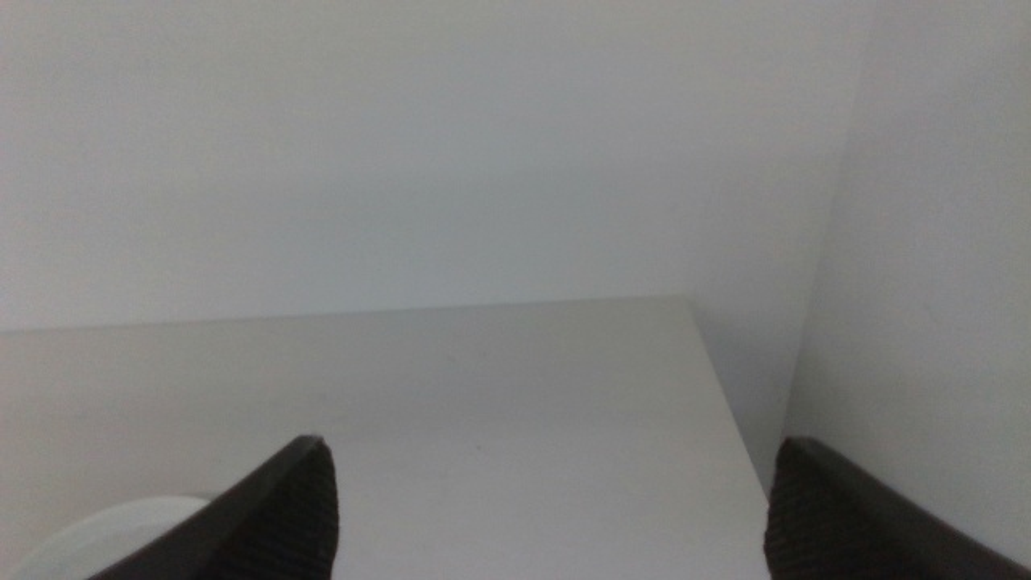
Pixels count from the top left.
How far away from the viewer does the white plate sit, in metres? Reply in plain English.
I'd estimate 0.541 meters.
